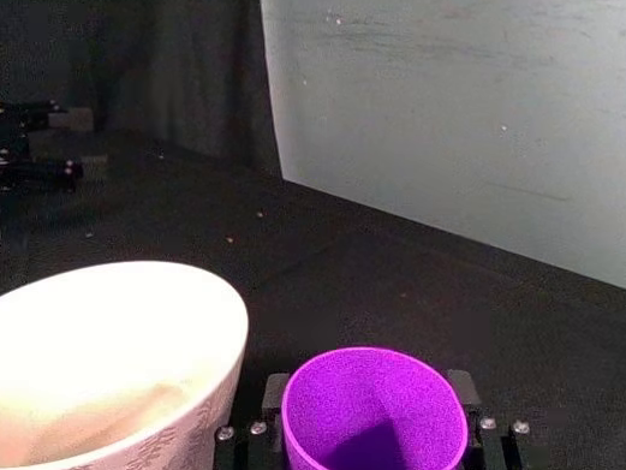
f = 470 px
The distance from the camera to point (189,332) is 0.266 metres.
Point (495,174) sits 0.726 metres from the camera.
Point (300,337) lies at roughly 0.338 metres from the camera.
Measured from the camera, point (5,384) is 0.232 metres away.
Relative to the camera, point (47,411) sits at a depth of 0.249 metres.
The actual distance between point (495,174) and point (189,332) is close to 0.599 metres.
